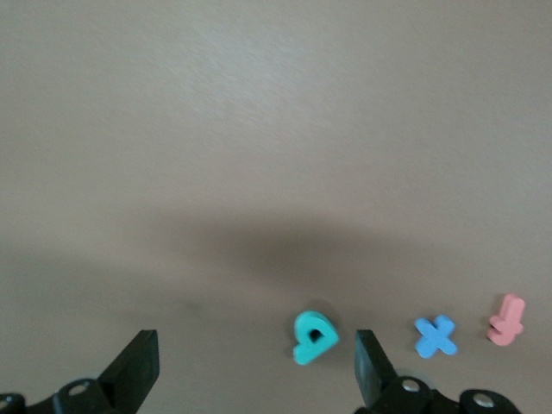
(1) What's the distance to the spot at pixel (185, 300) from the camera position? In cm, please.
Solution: Roughly 21.0 cm.
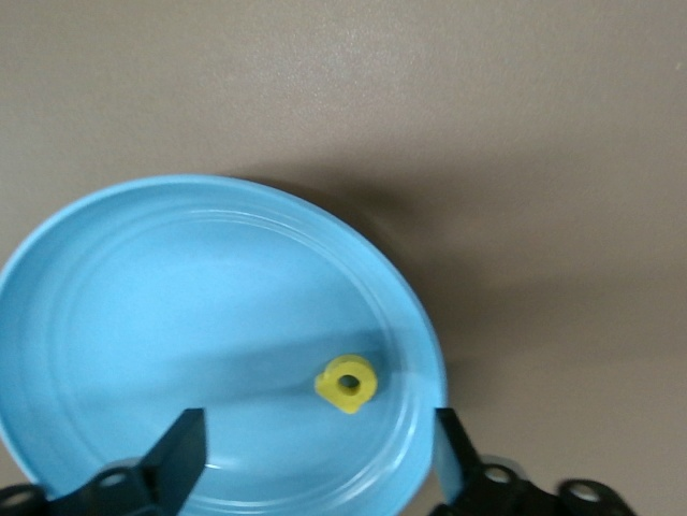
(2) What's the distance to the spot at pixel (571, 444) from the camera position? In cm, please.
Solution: Roughly 20.7 cm.
